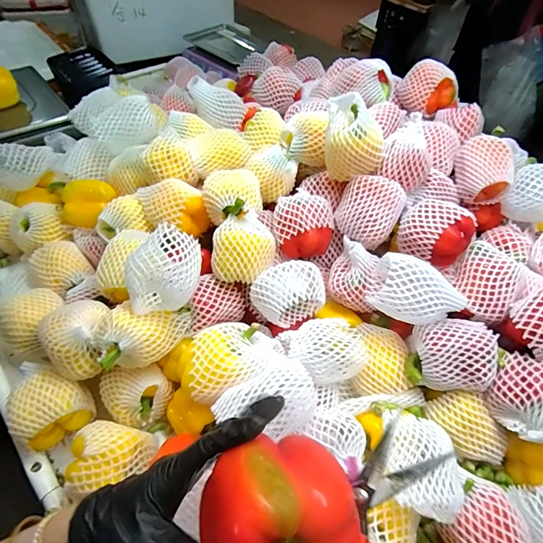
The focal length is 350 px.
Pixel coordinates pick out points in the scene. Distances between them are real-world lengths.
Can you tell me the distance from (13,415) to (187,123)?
1.842 feet

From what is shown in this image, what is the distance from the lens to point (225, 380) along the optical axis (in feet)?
1.467

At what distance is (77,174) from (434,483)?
0.752 metres

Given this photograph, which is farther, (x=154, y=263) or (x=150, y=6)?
(x=150, y=6)

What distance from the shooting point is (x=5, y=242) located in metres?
0.661

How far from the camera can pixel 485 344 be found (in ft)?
1.519

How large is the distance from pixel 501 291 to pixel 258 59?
0.901m

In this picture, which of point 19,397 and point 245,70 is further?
point 245,70

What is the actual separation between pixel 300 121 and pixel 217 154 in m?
0.161

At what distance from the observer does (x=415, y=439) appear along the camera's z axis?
0.415m

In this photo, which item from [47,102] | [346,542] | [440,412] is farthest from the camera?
[47,102]

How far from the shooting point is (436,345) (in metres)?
0.467

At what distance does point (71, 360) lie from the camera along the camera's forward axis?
18.29 inches

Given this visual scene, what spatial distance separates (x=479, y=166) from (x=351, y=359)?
38.3 centimetres

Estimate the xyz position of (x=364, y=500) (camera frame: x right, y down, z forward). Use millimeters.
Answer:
(64, 159, 241)

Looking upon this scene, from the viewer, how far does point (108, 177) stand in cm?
67.2

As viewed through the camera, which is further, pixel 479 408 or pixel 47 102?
pixel 47 102

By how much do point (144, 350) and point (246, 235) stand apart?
214mm

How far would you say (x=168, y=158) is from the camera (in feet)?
1.990

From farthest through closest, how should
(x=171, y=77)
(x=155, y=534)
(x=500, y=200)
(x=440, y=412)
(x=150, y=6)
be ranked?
(x=150, y=6)
(x=171, y=77)
(x=500, y=200)
(x=440, y=412)
(x=155, y=534)

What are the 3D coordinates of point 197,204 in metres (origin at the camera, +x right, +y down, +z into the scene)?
(-0.122, -0.111, 0.576)

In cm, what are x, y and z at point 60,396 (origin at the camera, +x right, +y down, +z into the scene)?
(-28.3, 16.8, 46.6)

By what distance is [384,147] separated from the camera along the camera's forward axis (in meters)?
0.554
